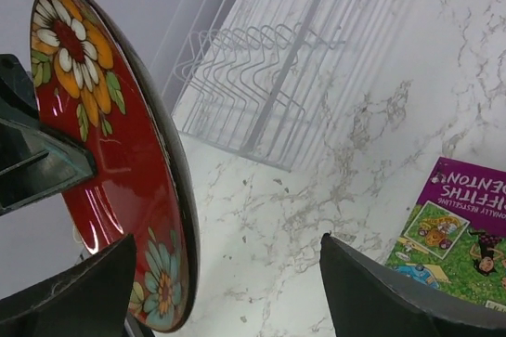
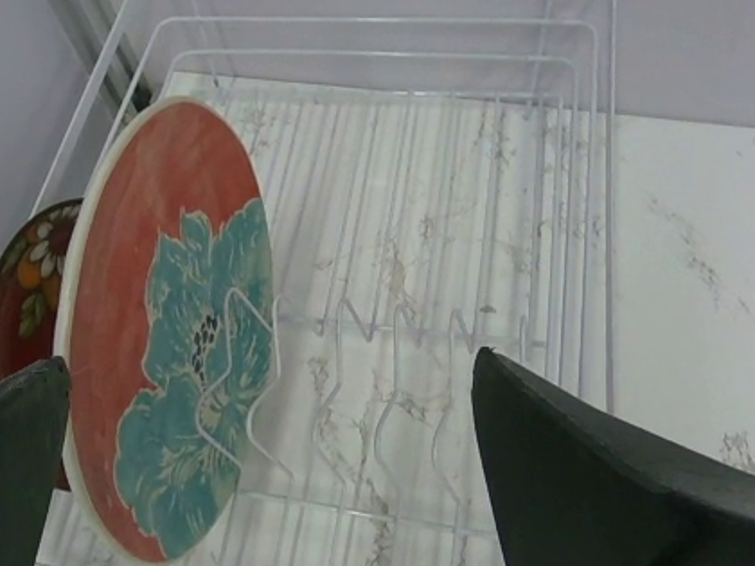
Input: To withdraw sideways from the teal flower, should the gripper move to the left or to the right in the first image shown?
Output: right
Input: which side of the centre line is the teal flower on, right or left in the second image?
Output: left
